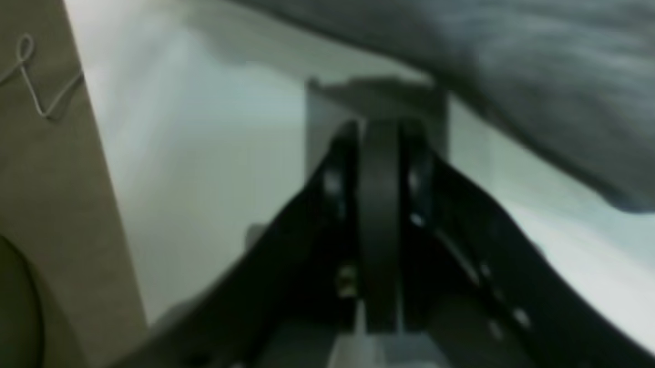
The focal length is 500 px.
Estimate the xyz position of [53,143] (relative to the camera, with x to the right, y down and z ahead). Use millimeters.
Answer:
(-595, -90, 1240)

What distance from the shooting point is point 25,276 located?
1.29 meters

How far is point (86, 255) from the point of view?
121.5cm

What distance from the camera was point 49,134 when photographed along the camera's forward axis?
1.24 meters

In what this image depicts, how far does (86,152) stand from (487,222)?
1239 mm

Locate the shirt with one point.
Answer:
[567, 11]

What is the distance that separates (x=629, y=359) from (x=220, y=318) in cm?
5.0

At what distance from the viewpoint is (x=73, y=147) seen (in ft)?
3.97

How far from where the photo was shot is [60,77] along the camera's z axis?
1.22 meters

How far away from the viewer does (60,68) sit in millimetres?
1215

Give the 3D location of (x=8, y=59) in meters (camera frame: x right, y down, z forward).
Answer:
(-0.712, -0.284, 1.291)

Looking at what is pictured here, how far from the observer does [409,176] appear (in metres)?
0.09

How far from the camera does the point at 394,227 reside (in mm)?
86

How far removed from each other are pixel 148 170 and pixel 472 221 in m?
0.10
